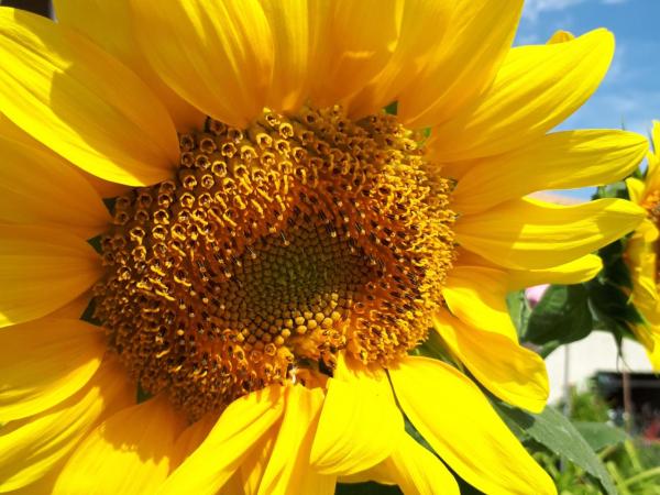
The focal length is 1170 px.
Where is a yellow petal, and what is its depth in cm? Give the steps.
Pixel: (549, 166)
Edges: (454, 190), (646, 142)
Span in the image = sqrt((646 - 454)**2 + (190 - 142)**2) = 198 px
Physical span ~ 6.8 cm
Depth = focal length * physical span / span in the image = 1170 * 6.8 / 198 = 40.2 cm
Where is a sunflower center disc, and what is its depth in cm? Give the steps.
Pixel: (276, 255)
Edges: (105, 325), (448, 183)
Span in the image = sqrt((448 - 105)**2 + (325 - 183)**2) = 371 px
Physical span ~ 12.5 cm
Depth = focal length * physical span / span in the image = 1170 * 12.5 / 371 = 39.4 cm
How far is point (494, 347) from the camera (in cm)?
41.7
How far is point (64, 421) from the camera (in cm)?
38.4
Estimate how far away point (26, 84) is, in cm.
35.2
